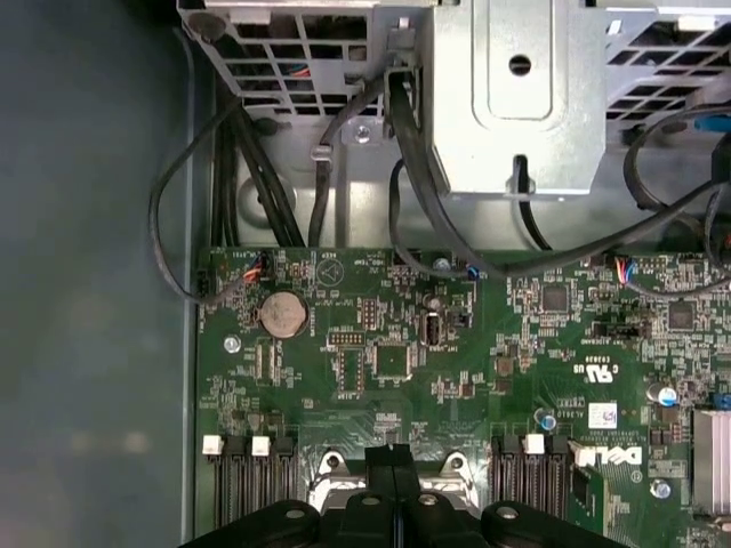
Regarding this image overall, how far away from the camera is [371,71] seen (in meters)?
0.168

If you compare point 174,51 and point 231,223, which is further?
point 231,223

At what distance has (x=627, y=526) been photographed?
20.3 centimetres

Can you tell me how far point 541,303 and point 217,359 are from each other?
14.9 centimetres

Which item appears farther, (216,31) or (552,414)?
(552,414)

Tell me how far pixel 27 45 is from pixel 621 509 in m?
0.270

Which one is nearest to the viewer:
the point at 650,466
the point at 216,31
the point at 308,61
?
the point at 216,31

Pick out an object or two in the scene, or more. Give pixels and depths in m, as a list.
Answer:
- green motherboard (388, 343): 0.205 m

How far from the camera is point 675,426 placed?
0.203m

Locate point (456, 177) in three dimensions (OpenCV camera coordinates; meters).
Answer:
(0.026, -0.028, 0.125)

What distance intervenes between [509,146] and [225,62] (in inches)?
4.16

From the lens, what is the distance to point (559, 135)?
0.124m

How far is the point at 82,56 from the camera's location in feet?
0.404

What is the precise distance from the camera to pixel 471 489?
0.200 meters

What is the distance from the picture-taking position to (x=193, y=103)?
7.84 inches

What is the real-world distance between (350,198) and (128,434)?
136 millimetres

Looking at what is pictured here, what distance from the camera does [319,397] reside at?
0.205m

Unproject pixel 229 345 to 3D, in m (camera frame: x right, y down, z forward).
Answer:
(-0.060, 0.030, 0.204)
